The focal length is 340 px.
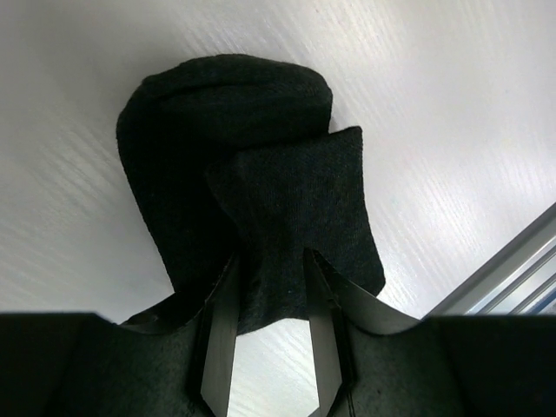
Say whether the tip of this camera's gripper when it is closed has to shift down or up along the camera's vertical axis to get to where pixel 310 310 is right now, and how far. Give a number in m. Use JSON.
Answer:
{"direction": "down", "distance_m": 0.019}

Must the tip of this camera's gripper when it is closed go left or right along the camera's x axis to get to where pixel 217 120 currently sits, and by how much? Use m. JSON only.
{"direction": "left", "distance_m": 0.021}

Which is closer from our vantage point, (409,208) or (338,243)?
(338,243)

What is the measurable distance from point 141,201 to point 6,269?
61mm

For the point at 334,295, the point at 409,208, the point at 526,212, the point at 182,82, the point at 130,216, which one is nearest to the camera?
the point at 334,295

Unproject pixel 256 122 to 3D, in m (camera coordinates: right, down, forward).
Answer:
(-0.009, -0.035, 0.133)

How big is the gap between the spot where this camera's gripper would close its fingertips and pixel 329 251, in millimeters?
32

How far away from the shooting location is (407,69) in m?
0.159

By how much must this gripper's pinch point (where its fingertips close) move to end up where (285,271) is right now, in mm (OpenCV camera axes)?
(5, 9, 9)

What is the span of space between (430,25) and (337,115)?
0.060m

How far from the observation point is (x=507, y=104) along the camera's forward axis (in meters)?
0.188

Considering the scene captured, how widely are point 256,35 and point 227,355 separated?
11.8cm

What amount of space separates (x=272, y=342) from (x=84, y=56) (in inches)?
6.53

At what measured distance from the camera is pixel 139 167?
128mm

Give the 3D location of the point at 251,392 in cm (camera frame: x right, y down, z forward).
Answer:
(-1.7, 11.1, 20.7)

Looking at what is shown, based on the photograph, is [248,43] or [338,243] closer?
[248,43]

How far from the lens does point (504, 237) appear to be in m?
0.232

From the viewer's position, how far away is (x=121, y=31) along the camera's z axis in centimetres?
11.8

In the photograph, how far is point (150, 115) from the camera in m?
0.121

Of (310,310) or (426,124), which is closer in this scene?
(310,310)

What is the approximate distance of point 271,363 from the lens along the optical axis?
203 mm

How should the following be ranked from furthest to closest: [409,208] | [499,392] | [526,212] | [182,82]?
[526,212], [409,208], [182,82], [499,392]

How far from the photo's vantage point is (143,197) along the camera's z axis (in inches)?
5.25

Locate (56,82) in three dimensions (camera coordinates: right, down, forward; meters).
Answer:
(-0.078, -0.045, 0.117)

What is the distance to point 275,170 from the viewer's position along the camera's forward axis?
0.459ft

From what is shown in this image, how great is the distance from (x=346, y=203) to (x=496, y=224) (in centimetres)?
12.9

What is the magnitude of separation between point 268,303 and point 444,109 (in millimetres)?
134
